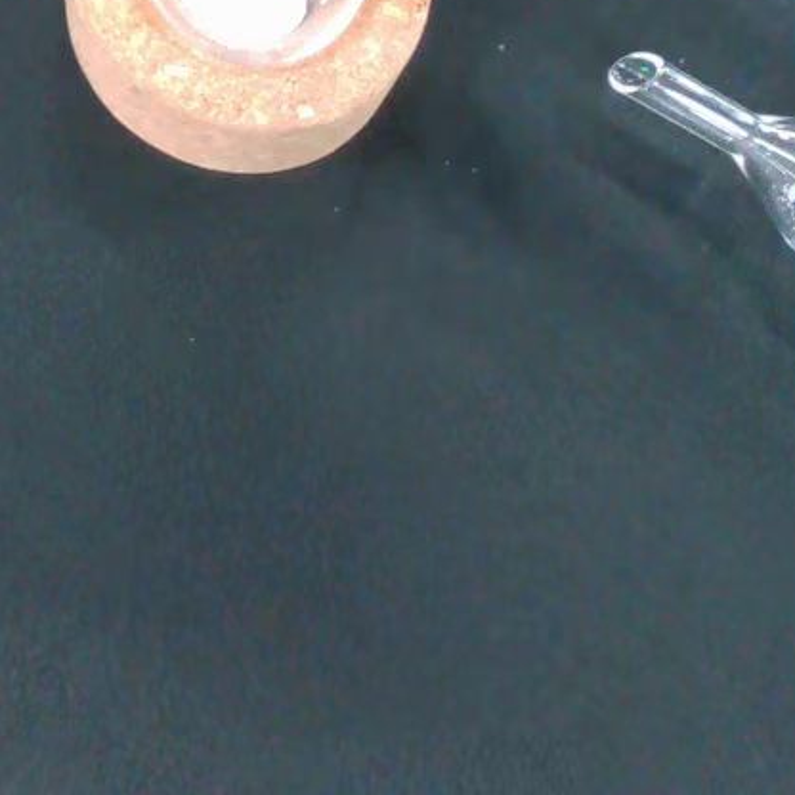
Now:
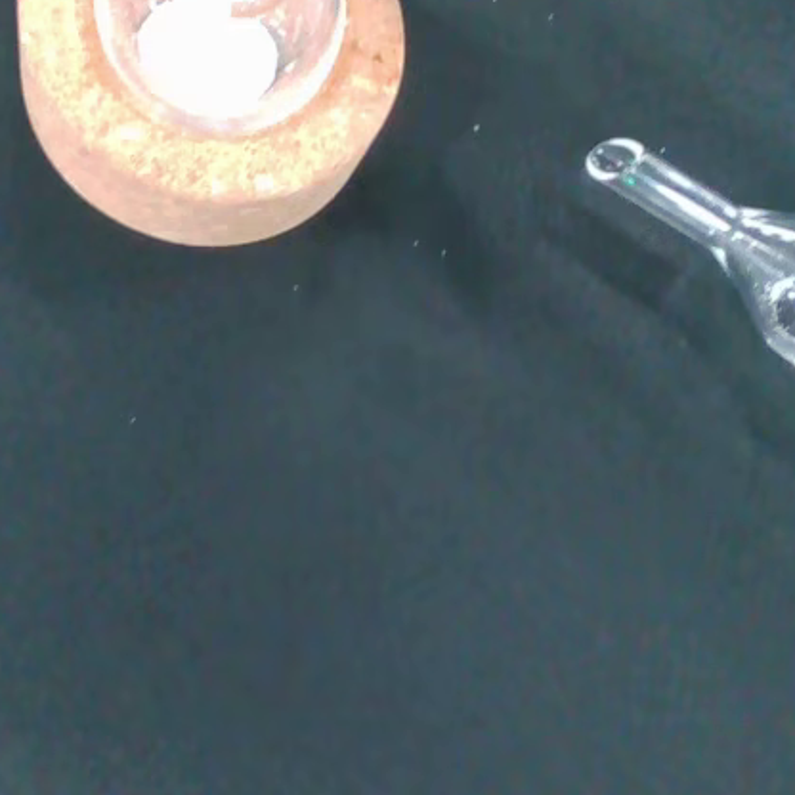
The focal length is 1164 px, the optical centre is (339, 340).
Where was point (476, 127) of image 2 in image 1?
[501, 47]
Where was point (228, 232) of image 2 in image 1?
[270, 159]
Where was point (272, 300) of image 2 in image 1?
[314, 223]
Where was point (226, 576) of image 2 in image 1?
[285, 480]
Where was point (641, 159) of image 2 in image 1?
[661, 71]
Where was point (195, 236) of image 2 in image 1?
[241, 164]
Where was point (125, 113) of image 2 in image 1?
[172, 51]
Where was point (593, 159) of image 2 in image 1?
[615, 73]
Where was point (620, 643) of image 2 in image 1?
[650, 528]
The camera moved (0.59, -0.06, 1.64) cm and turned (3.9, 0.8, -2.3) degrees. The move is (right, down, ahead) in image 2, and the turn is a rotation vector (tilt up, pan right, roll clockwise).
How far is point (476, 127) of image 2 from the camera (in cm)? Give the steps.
Match in image 1: (501, 47)
Lens distortion: small
With the camera's turn undone = (501, 47) rotated by (-3.9, -0.8, 2.3) degrees = (492, 137)
Shift in x = 492 - 476 = 16 px
Pixels from centre = 492 - 339 = 153 px
Depth = (focal length * move right - pixels from centre * move ahead) / shift = (1164 * 0.59 - 153 * 1.64) / 16 = (686.76 - 250.92) / 16 = 435.84 / 16 = 27.2 cm
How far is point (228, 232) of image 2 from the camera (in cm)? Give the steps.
Match in image 1: (270, 159)
Lens distortion: small
With the camera's turn undone = (270, 159) rotated by (-3.9, -0.8, 2.3) degrees = (260, 236)
Shift in x = 260 - 228 = 32 px
Pixels from centre = 260 - 339 = -79 px
Depth = (focal length * move right - pixels from centre * move ahead) / shift = (1164 * 0.59 - (-79) * 1.64) / 32 = (686.76 - (-129.56)) / 32 = 816.32 / 32 = 25.5 cm
